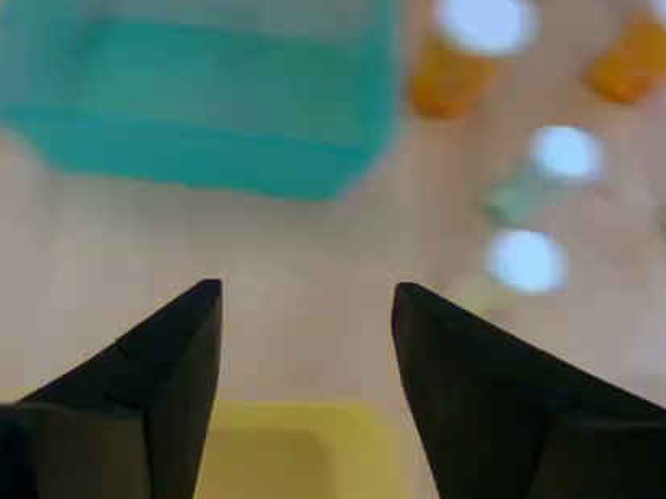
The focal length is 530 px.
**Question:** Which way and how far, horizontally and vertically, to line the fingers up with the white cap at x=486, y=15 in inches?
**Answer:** 4.0 inches to the right, 2.4 inches up

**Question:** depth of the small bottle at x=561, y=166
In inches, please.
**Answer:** approx. 9.1 inches

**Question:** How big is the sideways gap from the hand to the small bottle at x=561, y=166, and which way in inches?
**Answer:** 4.8 inches to the right

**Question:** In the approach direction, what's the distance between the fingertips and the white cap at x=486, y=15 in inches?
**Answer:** approx. 7.1 inches

